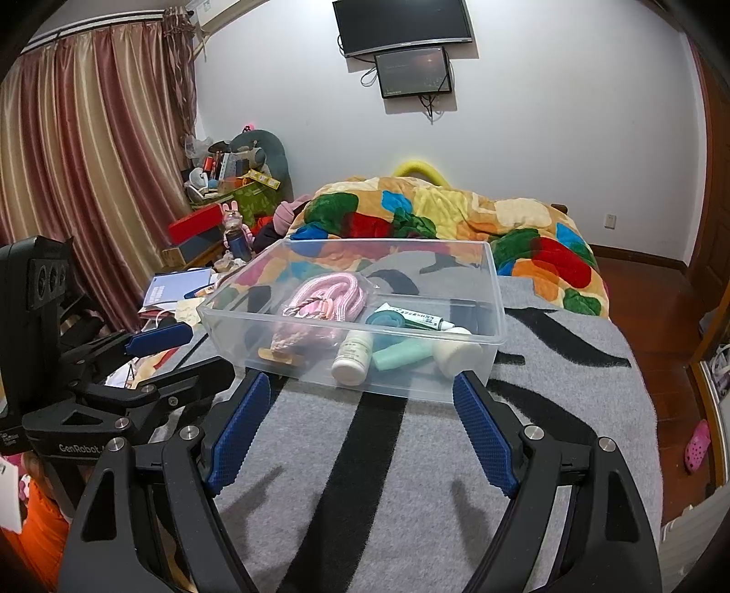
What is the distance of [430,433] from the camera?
0.600 feet

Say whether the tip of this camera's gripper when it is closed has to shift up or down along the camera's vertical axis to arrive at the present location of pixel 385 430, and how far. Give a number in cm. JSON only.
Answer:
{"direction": "down", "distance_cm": 5.7}

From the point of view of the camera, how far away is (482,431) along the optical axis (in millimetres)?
81

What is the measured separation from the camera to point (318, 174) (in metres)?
1.749

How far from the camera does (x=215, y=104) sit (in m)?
1.562

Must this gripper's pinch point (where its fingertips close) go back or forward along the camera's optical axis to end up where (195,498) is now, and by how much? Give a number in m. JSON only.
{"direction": "back", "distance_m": 0.082}

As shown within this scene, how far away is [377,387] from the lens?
0.216 m

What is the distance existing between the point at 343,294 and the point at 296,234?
535 millimetres

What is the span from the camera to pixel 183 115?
4.783ft

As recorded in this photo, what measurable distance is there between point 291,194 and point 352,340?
193.5cm

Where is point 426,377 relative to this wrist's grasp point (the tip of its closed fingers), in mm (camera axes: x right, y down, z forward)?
(47, 17, 64)

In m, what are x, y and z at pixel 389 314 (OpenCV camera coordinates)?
(0.030, 0.011, 0.281)

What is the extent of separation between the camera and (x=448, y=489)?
0.471 ft

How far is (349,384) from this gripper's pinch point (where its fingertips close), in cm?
10.2

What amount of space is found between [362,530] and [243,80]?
90.22 inches

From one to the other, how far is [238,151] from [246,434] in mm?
2074

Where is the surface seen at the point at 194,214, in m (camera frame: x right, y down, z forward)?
(-0.769, -0.412, 1.110)

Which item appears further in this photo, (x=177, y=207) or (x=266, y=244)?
(x=177, y=207)

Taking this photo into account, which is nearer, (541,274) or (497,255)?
(541,274)

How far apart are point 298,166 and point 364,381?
1.870 m

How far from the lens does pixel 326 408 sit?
0.217 m

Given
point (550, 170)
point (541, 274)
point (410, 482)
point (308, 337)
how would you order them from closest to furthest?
1. point (410, 482)
2. point (308, 337)
3. point (541, 274)
4. point (550, 170)

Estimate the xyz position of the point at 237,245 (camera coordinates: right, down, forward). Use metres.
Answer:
(-0.529, -0.250, 1.128)

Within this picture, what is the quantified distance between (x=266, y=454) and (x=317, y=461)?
1.64 inches

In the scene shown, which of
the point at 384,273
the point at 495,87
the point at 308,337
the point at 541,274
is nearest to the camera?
the point at 308,337

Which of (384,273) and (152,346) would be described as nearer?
(152,346)

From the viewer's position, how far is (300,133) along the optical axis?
1.592 m
